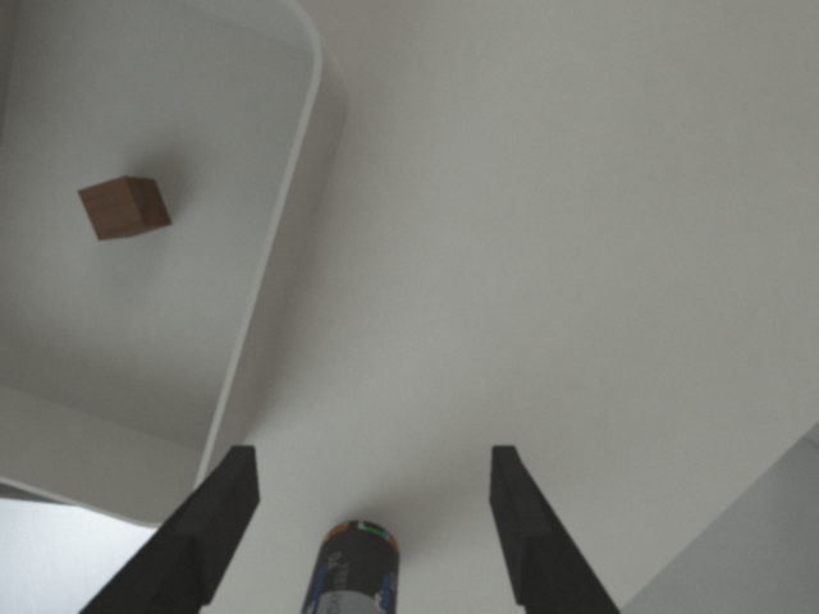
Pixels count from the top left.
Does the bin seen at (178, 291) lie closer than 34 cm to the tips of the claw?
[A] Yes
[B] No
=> A
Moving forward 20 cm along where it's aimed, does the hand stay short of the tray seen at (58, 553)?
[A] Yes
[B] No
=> B
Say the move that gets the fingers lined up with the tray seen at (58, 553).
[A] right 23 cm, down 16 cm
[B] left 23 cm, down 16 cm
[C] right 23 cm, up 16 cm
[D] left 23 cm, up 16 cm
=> B
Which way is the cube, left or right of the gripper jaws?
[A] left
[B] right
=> A
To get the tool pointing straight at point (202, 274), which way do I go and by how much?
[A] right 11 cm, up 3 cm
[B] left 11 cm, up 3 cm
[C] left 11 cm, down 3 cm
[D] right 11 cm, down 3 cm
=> B
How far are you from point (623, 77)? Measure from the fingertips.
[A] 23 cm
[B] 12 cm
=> A
